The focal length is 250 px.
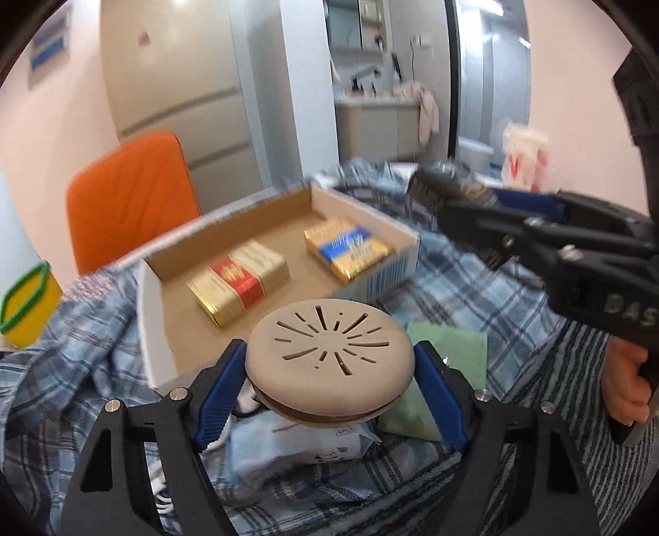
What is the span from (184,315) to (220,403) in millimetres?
182

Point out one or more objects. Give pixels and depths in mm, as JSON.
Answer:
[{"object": "pale wipes packet", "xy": [297, 445], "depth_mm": 106}, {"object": "blue-and-gold pack", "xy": [350, 247], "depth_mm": 250}, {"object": "round beige slotted disc", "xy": [329, 351], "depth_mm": 104}, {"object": "cardboard tray", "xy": [152, 330], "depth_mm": 180}, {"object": "red-and-gold pack", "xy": [239, 284], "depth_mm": 219}]

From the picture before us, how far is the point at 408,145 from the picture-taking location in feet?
5.10

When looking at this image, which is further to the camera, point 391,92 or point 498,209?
point 391,92

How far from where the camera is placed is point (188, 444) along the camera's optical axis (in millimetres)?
51

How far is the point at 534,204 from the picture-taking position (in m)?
0.11

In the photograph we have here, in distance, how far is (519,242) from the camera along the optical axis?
0.08 meters

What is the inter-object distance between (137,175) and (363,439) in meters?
0.53

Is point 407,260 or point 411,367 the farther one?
point 407,260

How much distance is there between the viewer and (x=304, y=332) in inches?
4.51

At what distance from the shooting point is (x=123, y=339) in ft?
0.67

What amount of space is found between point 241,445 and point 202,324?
0.14 metres

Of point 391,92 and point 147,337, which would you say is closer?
point 147,337

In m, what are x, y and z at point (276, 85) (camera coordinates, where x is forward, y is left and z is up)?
(1.003, 0.262, 0.967)

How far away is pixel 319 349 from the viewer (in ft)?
0.34

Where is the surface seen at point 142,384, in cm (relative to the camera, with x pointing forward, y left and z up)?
(16.7, 16.8, -9.9)

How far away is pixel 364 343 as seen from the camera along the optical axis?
108 millimetres

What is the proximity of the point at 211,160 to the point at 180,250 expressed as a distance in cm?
79.3
